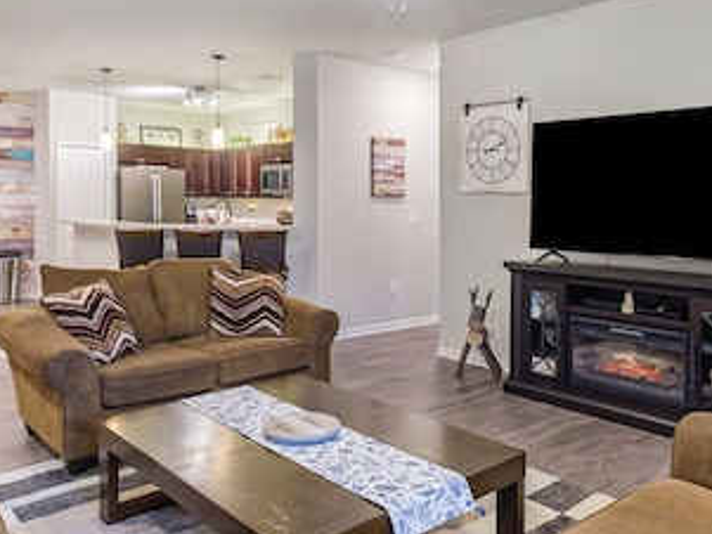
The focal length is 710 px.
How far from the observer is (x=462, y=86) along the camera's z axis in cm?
543

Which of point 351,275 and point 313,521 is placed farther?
point 351,275

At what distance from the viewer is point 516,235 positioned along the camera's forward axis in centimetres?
514

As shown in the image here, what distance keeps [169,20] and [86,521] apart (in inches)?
138

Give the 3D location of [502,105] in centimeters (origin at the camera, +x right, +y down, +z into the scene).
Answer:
(108, -120, 513)

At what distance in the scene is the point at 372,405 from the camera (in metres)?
2.94

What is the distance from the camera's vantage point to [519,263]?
4.66 metres

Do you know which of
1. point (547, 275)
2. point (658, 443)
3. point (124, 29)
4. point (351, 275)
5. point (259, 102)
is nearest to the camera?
point (658, 443)

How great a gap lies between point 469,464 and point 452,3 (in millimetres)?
3216

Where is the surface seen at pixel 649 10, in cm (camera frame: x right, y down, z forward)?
(181, -159, 423)

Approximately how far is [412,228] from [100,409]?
410cm

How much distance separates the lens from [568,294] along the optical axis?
14.3 feet

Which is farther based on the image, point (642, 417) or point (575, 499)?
point (642, 417)

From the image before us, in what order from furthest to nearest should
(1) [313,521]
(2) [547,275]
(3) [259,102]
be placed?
(3) [259,102] → (2) [547,275] → (1) [313,521]

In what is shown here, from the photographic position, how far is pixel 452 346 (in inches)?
222

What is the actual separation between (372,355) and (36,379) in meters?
2.92

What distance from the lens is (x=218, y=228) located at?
6.46 metres

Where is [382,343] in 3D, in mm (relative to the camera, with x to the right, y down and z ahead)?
(233, 652, 6261)

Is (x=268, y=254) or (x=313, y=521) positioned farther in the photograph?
(x=268, y=254)

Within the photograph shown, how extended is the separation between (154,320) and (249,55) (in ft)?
9.95

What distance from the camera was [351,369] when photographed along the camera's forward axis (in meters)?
5.36

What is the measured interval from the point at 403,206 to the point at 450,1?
2655 mm

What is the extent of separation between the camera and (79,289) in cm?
389
